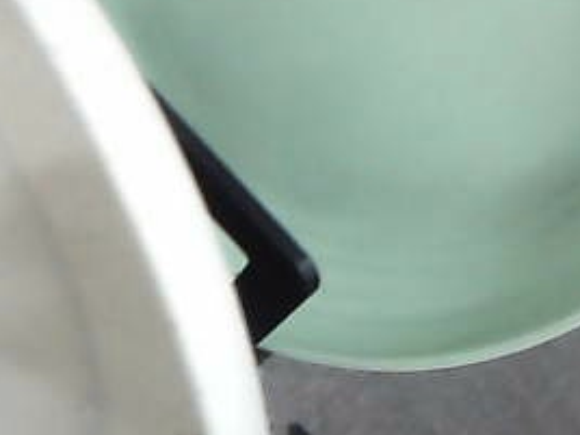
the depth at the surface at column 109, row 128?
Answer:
Its depth is about 3.6 inches.
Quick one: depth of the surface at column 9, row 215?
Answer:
I'd say 5.3 inches.
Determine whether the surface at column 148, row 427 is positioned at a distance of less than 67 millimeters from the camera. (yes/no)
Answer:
No
